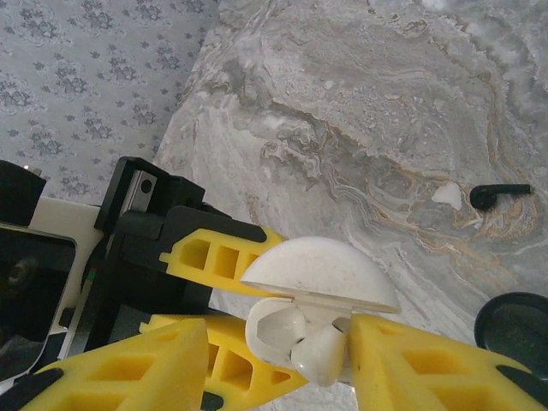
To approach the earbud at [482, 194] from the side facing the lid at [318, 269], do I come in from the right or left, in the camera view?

Left.

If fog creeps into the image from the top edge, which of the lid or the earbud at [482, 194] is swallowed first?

The earbud.

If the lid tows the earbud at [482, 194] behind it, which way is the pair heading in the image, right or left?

Left.

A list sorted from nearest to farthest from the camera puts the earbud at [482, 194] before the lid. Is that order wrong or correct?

Wrong.

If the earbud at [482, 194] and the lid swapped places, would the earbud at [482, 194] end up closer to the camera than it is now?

Yes.

